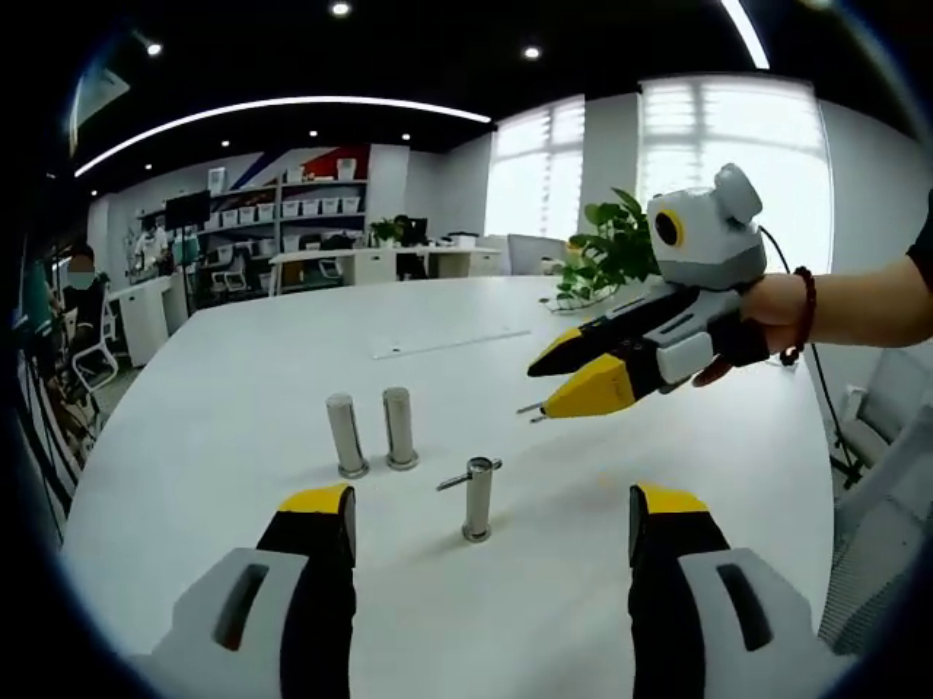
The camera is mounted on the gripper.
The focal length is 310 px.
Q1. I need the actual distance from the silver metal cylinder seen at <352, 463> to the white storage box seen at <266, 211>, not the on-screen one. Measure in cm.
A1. About 529.2 centimeters, straight-line.

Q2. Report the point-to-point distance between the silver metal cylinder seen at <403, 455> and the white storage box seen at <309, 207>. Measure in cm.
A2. My estimate is 525.4 centimeters.

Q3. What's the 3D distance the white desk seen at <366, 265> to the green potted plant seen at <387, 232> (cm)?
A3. Around 70.1 centimeters, point to point.

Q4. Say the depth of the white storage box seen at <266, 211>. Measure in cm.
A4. Close to 357.4 centimeters.

